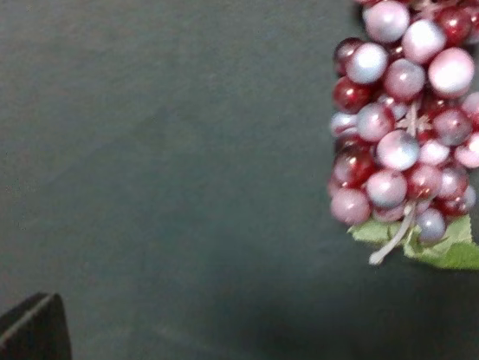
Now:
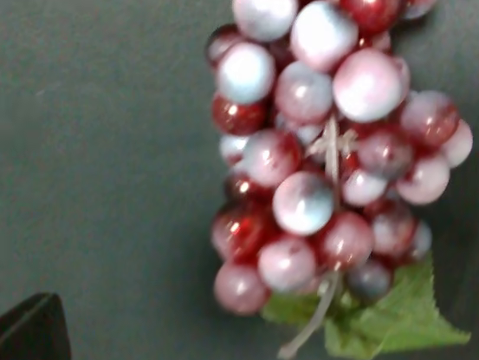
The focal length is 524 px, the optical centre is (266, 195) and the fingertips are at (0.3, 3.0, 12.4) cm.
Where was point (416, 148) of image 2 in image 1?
[472, 125]
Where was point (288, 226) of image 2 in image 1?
[389, 162]
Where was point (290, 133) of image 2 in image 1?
[388, 108]
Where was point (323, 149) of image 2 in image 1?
[405, 125]
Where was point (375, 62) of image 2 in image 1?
[459, 54]
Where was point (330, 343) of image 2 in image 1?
[407, 253]
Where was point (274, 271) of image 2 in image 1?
[378, 190]
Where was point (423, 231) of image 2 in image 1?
[470, 191]
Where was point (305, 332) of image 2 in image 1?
[391, 244]
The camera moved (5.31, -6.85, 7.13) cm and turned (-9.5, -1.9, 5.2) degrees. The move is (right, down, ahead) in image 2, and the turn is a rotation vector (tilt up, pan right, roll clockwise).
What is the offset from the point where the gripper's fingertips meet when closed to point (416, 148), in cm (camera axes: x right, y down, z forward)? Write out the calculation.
Match in image 1: (472, 125)
Lens distortion: small
With the camera's turn undone = (472, 125) rotated by (9.5, 1.9, -5.2) degrees = (489, 12)
Shift in y = 12 − 148 = -136 px
Pixels from centre = 12 − 195 = -183 px
Depth = (focal length × move down − pixels from centre × move ahead) / shift = (524 × (-6.85) − (-183) × 7.13) / (-136) = (-3589.4 − (-1304.79)) / (-136) = -2284.61 / (-136) = 16.8 cm
Right of the camera = (x − centre x) × depth / focal length = (416 − 266) × 16.8 / 524 = 4.8 cm
Down from the camera = (y − centre y) × depth / focal length = (148 − 195) × 16.8 / 524 = -1.5 cm
From the fingertips = (right, down, depth) − fingertips = (4.8, -1.5, 16.8) − (0.3, 3.0, 12.4) = (4.5, -4.5, 4.4) cm
Would the fingertips close on that exact spot? no
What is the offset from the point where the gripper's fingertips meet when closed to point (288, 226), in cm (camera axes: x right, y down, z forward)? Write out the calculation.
Match in image 1: (389, 162)
Lens distortion: small
With the camera's turn undone = (389, 162) rotated by (9.5, 1.9, -5.2) degrees = (403, 60)
Shift in y = 60 − 226 = -166 px
Pixels from centre = 60 − 195 = -135 px
Depth = (focal length × move down − pixels from centre × move ahead) / shift = (524 × (-6.85) − (-135) × 7.13) / (-166) = (-3589.4 − (-962.55)) / (-166) = -2626.85 / (-166) = 15.8 cm
Right of the camera = (x − centre x) × depth / focal length = (288 − 266) × 15.8 / 524 = 0.7 cm
Down from the camera = (y − centre y) × depth / focal length = (226 − 195) × 15.8 / 524 = 0.9 cm
From the fingertips = (right, down, depth) − fingertips = (0.7, 0.9, 15.8) − (0.3, 3.0, 12.4) = (0.4, -2.1, 3.4) cm
Would the fingertips close on that exact spot? no
